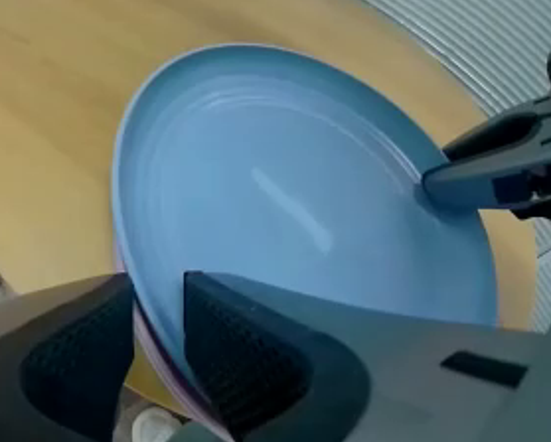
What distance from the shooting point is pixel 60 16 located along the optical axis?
8.49 inches

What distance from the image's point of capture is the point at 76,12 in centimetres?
23.0

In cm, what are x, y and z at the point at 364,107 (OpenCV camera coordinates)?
(7.0, -8.0, 22.2)

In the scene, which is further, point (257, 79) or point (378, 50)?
point (378, 50)

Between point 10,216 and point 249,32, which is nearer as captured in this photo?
point 10,216

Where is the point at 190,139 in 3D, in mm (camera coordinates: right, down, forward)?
(-43, -42, 150)

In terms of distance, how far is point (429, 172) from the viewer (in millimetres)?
212

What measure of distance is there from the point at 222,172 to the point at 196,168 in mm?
15

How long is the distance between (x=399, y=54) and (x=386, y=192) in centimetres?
54.6

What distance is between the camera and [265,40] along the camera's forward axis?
1.210 ft

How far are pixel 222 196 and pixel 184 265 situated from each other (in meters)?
0.041

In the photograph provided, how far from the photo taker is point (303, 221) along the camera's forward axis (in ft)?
0.591

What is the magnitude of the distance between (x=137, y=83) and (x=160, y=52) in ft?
0.214

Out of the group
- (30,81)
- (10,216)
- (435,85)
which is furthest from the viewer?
(435,85)

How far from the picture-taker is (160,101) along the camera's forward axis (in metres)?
0.139

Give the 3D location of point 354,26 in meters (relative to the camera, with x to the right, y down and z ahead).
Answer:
(0.196, -0.393, 0.579)

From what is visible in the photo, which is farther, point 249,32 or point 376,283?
point 249,32

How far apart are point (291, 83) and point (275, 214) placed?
0.321 ft

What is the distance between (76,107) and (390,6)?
964 millimetres

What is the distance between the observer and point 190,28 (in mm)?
308

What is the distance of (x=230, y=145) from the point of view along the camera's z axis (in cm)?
16.6

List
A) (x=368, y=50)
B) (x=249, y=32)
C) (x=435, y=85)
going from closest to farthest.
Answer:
(x=249, y=32) < (x=368, y=50) < (x=435, y=85)

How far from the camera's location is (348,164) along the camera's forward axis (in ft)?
0.681
